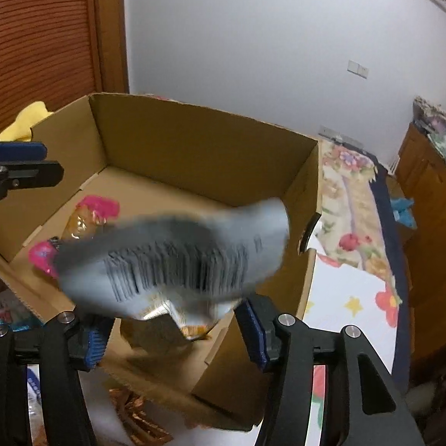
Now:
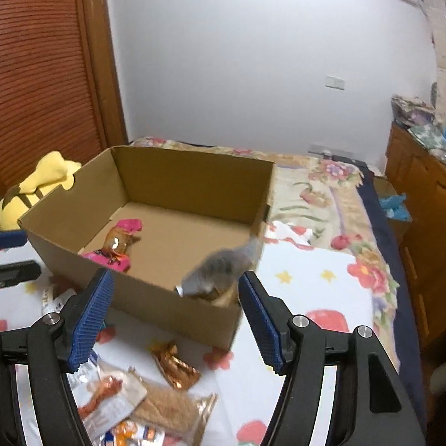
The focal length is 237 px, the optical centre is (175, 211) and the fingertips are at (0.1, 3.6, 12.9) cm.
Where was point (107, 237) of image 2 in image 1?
[70, 223]
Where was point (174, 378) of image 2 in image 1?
[136, 436]
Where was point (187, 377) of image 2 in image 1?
[153, 437]
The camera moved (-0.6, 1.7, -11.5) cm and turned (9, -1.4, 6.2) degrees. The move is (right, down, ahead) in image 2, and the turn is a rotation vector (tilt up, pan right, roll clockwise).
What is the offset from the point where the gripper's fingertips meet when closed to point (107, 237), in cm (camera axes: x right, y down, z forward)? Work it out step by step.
Same point in image 1: (70, 223)
Lens distortion: too large to triangulate
Depth ≈ 36.6 cm
Right of the camera ≈ -10.8 cm
Down from the camera ≈ 4.2 cm
Offset = (right, down, depth) - fingertips = (-10.8, 4.2, 36.6) - (0.1, 3.6, 12.9) = (-10.9, 0.6, 23.7) cm
Between the fingers? no
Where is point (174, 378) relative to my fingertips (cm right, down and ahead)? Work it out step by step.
Same point in image 1: (136, 436)
Lens distortion: too large to triangulate
Depth ≈ 20.9 cm
Right of the camera ≈ -0.1 cm
Down from the camera ≈ 18.0 cm
Offset = (right, down, depth) - fingertips = (-0.1, 18.0, 20.9) - (0.1, 3.6, 12.9) = (-0.2, 14.4, 8.0) cm
Between the fingers? no
